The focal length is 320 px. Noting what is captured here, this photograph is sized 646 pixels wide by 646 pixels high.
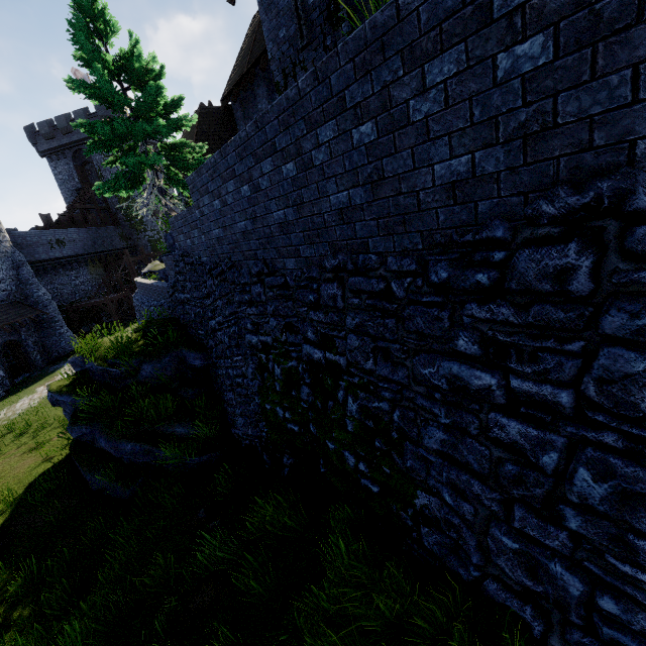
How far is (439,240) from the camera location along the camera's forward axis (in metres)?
3.04

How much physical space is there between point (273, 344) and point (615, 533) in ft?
17.3

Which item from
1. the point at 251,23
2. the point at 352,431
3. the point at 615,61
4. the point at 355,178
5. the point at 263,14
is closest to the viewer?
the point at 615,61

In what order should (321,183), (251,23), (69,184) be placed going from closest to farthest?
1. (321,183)
2. (251,23)
3. (69,184)

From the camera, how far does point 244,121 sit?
18406mm

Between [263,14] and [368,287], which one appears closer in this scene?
[368,287]

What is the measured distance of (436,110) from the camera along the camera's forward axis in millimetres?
2666

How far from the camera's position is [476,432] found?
307 cm

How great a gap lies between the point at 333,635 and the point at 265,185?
19.3 feet

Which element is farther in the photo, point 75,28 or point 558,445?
point 75,28

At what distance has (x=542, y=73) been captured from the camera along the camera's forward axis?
6.79 ft

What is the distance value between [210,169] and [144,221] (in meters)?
41.8

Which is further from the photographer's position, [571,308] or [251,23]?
[251,23]

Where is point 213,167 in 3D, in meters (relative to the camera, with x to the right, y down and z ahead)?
(-2.16, -3.08, 6.38)

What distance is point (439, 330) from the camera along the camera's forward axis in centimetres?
318

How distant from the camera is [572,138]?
2066mm

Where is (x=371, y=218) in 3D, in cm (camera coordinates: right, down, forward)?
(55, -117, 362)

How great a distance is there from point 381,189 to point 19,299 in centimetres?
3158

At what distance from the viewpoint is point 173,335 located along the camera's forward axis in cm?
1101

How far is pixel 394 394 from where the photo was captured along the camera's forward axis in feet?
12.7

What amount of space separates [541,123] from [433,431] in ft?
9.25

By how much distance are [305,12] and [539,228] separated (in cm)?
1055

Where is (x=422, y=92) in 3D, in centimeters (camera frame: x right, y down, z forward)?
(83, -193, 271)
